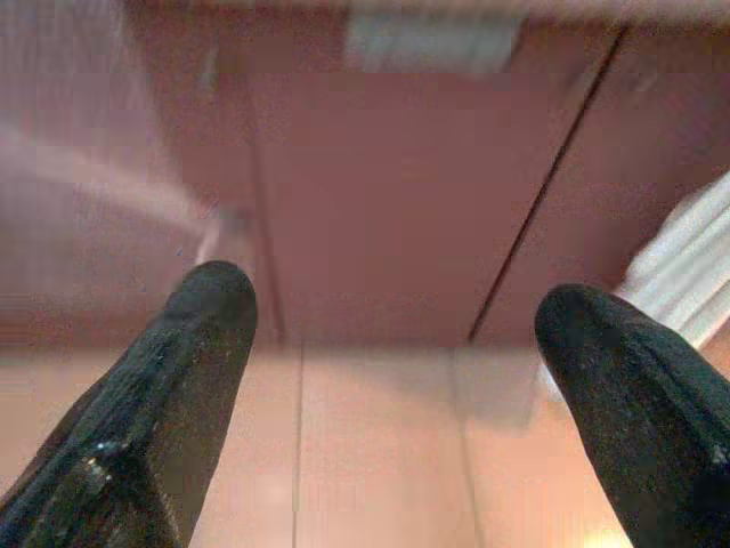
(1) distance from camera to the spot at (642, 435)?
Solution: 68 millimetres
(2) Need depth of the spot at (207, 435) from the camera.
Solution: 74 millimetres
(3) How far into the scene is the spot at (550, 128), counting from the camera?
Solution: 476 millimetres
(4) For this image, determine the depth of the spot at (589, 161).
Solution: 513 millimetres
